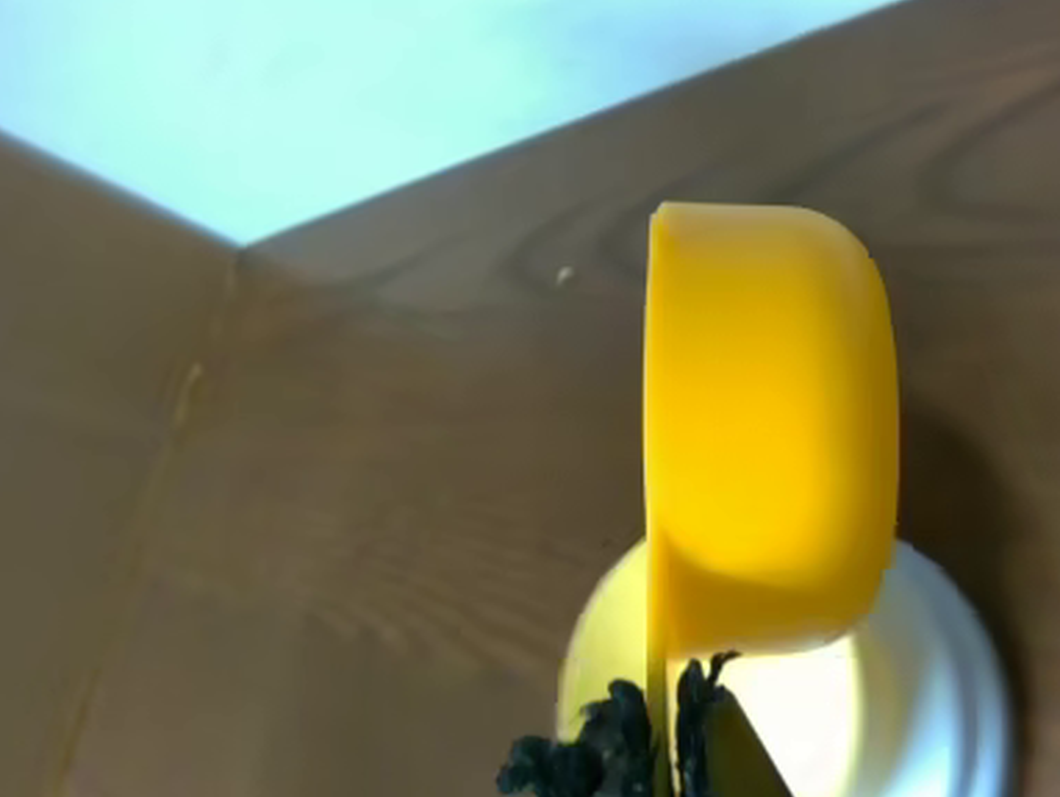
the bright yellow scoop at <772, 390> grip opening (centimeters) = 2.9
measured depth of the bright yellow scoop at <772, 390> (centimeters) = 10.1
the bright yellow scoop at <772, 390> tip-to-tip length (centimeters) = 5.4
